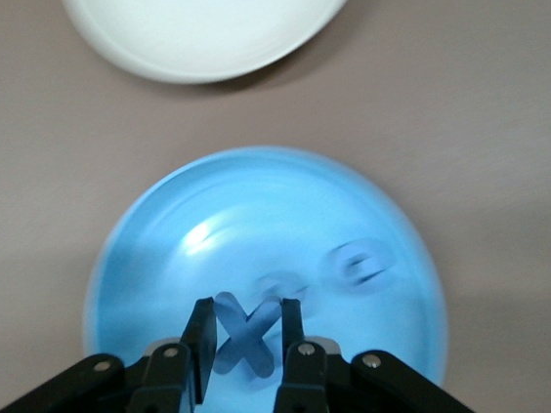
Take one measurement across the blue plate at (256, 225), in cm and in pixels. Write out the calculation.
Actual span ≈ 19.2 cm
Edges: (104, 249), (434, 269)
Apparent span = sqrt((434 - 104)^2 + (269 - 249)^2) = 331 px
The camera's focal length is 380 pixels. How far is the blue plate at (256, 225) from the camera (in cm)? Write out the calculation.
Depth = focal length * actual span / apparent span = 380 * 19.2 / 331 = 22.0 cm
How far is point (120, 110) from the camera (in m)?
0.253
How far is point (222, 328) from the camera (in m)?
0.186
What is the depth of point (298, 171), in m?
0.219
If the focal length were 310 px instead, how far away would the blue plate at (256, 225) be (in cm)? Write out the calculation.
Depth = focal length * actual span / apparent span = 310 * 19.2 / 331 = 18.0 cm
